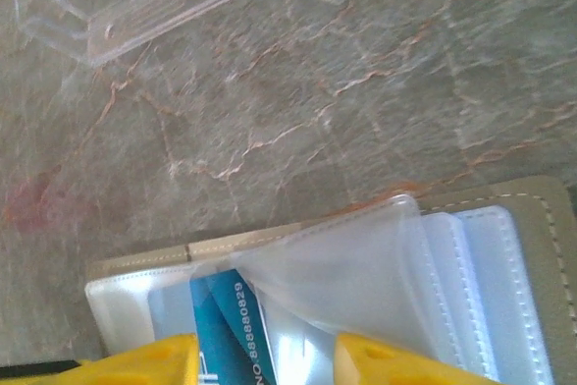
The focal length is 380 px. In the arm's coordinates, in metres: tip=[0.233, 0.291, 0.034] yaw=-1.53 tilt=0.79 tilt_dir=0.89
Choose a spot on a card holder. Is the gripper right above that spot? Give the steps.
Card holder: pixel (381, 270)
Spot straight below the gripper: (282, 346)
Gap right in the image ≈ 0.025 m
Gap up in the image ≈ 0.021 m
Image right, in the arm's axes = (cos(yaw), sin(yaw)) = (cos(-1.53), sin(-1.53)) = (0.041, -0.999)
Image up, in the arm's axes = (-sin(yaw), cos(yaw)) = (0.999, 0.041)
Move = gap right × image right + gap up × image up = 0.025 × (0.041, -0.999) + 0.021 × (0.999, 0.041) = (0.022, -0.024) m
Goal = tip + move = (0.233, 0.291) + (0.022, -0.024) = (0.255, 0.267) m
Length of the move = √(0.022² + (-0.024)²) = 0.033 m
Lined up (within 0.02 m)? 0.033 ≥ 0.02, so no
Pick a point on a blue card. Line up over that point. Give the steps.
Blue card: pixel (234, 354)
Spot straight below the gripper: (282, 346)
Gap right in the image ≈ -0.014 m
Gap up in the image ≈ -0.004 m
Image right, in the arm's axes = (cos(yaw), sin(yaw)) = (cos(-1.53), sin(-1.53)) = (0.041, -0.999)
Image up, in the arm's axes = (-sin(yaw), cos(yaw)) = (0.999, 0.041)
Move = gap right × image right + gap up × image up = -0.014 × (0.041, -0.999) + (-0.004) × (0.999, 0.041) = (-0.005, 0.014) m
Goal = tip + move = (0.233, 0.291) + (-0.005, 0.014) = (0.228, 0.305) m
Length of the move = √((-0.005)² + 0.014²) = 0.015 m
Lined up before the move (within 0.02 m)? 0.015 < 0.02, so yes
